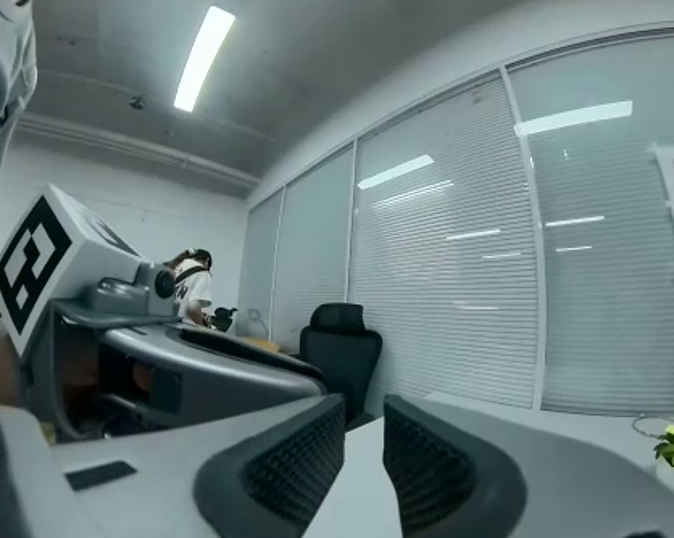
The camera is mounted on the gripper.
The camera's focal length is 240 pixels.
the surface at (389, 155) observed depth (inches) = 55
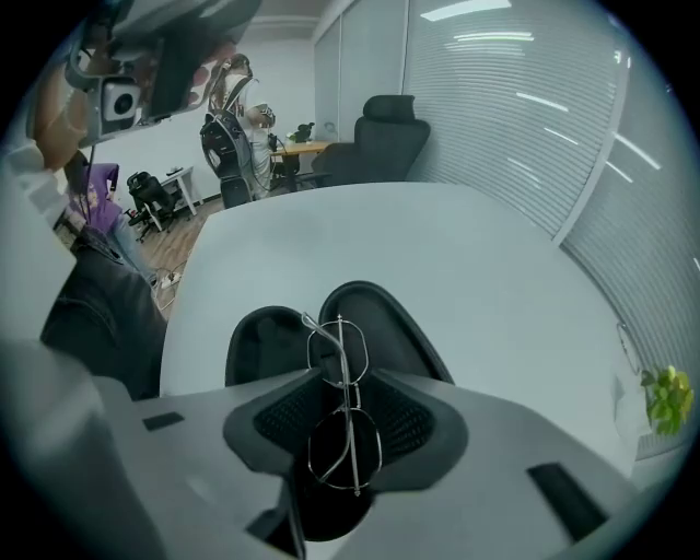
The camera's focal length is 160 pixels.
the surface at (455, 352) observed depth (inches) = 6
